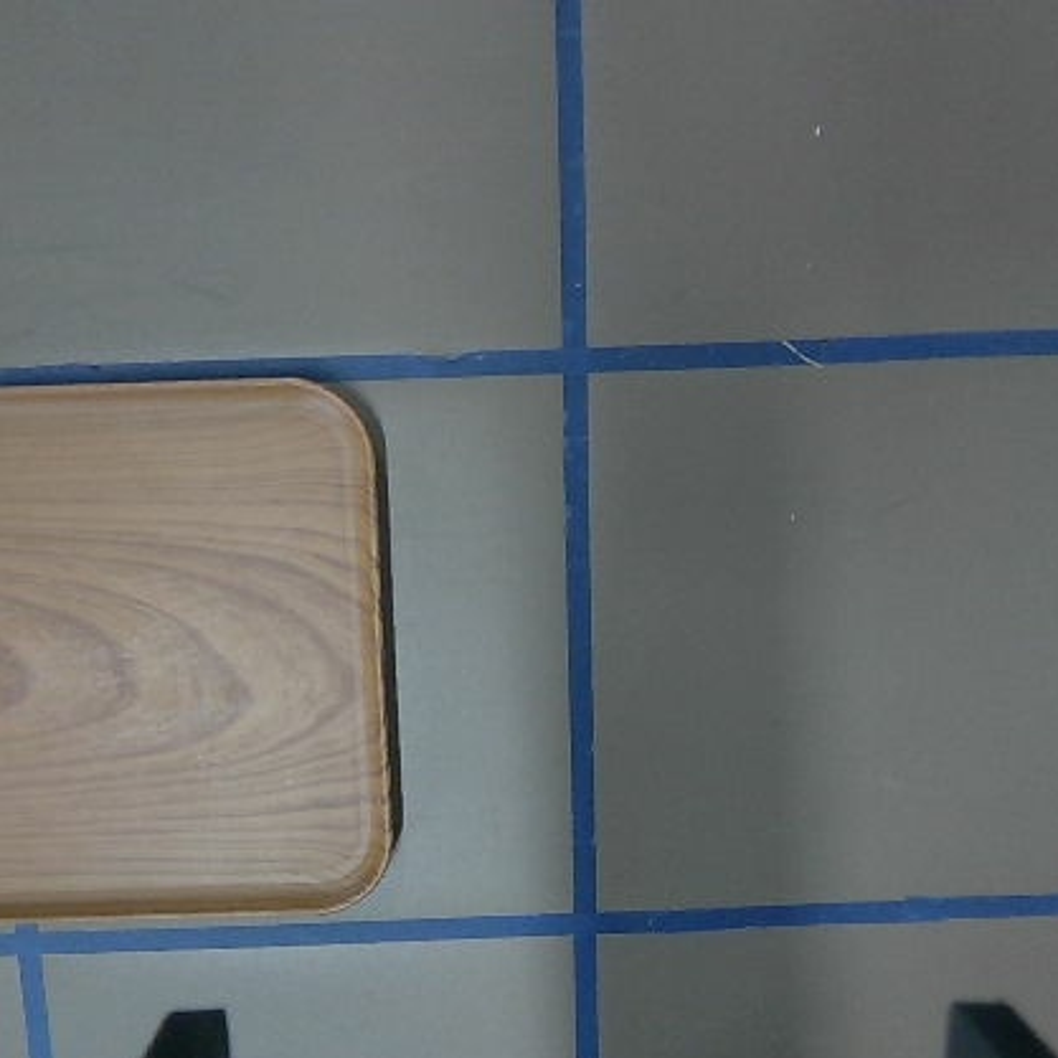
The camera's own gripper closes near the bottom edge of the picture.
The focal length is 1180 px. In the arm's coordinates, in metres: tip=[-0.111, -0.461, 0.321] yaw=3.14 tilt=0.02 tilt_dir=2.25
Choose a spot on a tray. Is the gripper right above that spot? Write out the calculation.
Tray: at (29, 653)
Spot straight below the gripper: (514, 648)
Error right in the image ~ -0.202 m
Error up in the image ~ 0.004 m
Image right, in the arm's axes = (cos(yaw), sin(yaw)) = (cos(3.14), sin(3.14)) = (-1.000, 0.002)
Image up, in the arm's axes = (-sin(yaw), cos(yaw)) = (-0.002, -1.000)
Move = error right * image right + error up * image up = -0.202 * (-1.000, 0.002) + 0.004 * (-0.002, -1.000) = (0.202, -0.004) m
New position = tip + move = (-0.111, -0.461) + (0.202, -0.004) = (0.091, -0.465) m
Length of the move = sqrt(0.202**2 + (-0.004)**2) = 0.202 m
Lined up (within 0.02 m)? 0.202 >= 0.02, so no
